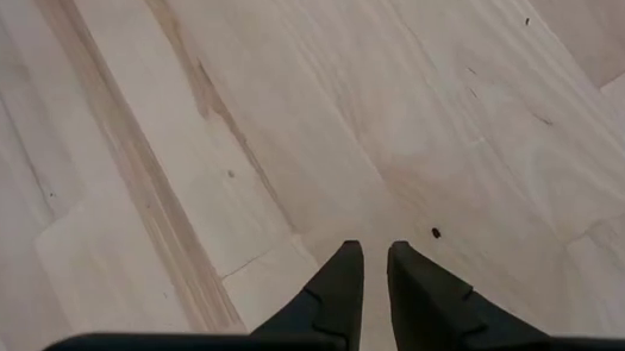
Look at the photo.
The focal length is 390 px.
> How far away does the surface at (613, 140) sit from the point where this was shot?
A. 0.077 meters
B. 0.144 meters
B
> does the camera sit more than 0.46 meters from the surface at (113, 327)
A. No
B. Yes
A
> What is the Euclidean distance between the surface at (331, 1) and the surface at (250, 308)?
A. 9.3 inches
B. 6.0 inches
B
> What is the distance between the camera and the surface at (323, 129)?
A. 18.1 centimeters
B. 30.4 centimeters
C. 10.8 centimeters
A
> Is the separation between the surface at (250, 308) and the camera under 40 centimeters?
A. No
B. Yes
B
